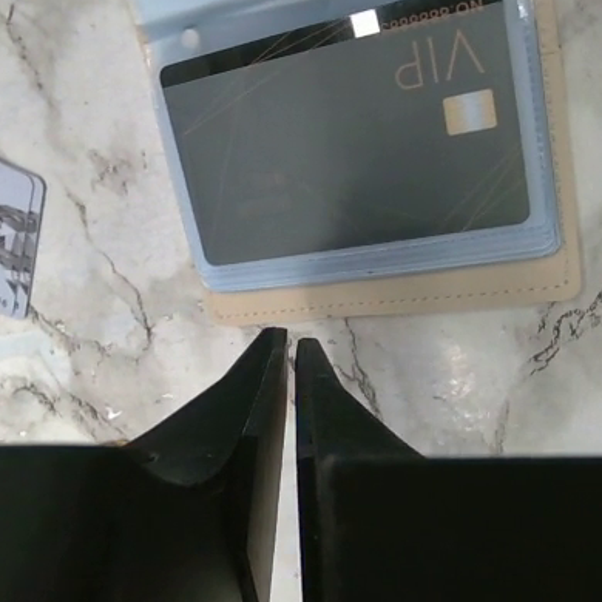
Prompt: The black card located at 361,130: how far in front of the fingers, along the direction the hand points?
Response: About 0.037 metres

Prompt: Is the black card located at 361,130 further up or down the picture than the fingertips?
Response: Up

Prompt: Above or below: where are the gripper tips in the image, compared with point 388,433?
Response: Above

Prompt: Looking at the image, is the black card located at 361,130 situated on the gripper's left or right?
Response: Right

